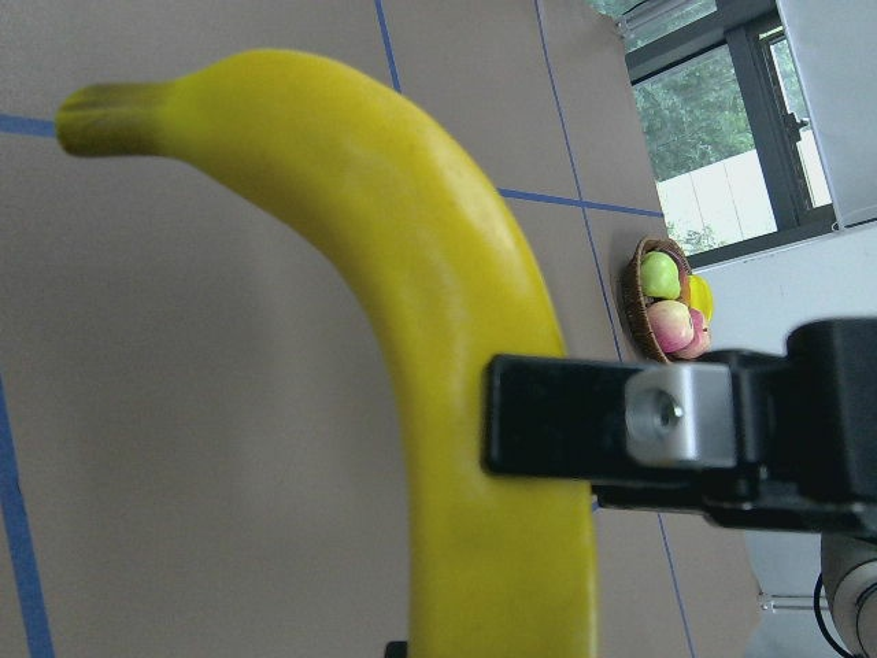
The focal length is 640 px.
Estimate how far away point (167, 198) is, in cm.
40.8
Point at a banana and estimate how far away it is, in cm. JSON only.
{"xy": [309, 137], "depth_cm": 13.3}
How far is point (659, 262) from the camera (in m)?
0.993
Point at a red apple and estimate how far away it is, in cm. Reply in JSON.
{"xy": [672, 325], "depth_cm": 96.4}
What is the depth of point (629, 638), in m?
0.778
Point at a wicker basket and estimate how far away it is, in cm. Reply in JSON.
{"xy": [635, 300], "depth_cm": 97.6}
